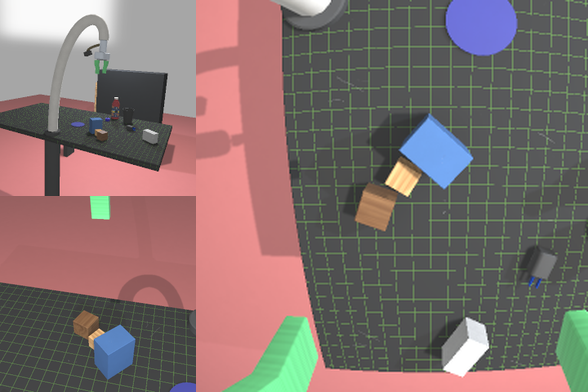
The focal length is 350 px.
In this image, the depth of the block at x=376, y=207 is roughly 43.9 centimetres.
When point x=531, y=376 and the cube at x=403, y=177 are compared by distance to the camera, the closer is the cube at x=403, y=177.
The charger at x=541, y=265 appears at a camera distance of 45.4 centimetres.
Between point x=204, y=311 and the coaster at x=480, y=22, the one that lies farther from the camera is point x=204, y=311.
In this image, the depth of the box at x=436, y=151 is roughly 36.8 centimetres.
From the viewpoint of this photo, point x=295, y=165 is 47.9 centimetres away.
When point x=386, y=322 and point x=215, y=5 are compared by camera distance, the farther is point x=215, y=5.
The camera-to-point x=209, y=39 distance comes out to 127.9 centimetres.
